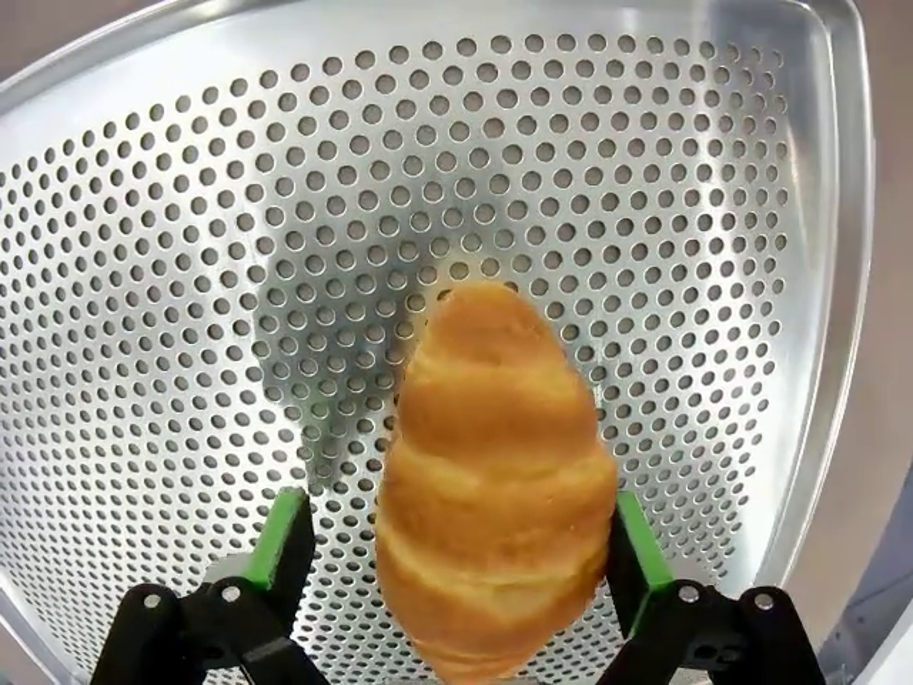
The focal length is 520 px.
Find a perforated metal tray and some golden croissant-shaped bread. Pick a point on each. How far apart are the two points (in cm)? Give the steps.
Perforated metal tray: at (246, 199), depth ~ 12.0 cm
Golden croissant-shaped bread: at (495, 507), depth ~ 11.1 cm
Offset across the image ~ 9.6 cm
Depth offset = 12.0 - 11.1 = 0.9 cm
Total distance = sqrt(offset across the image**2 + depth offset**2) = sqrt(9.6**2 + 0.9**2) = 9.6 cm
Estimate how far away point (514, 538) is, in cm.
11.2
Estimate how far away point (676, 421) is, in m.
0.155
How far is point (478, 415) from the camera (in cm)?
11.0
